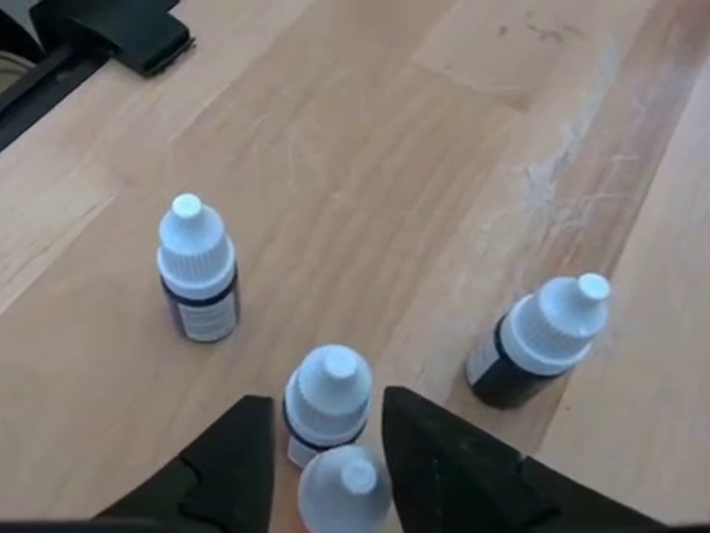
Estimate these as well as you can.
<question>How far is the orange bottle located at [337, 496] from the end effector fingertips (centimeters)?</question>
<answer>around 1.8 cm</answer>
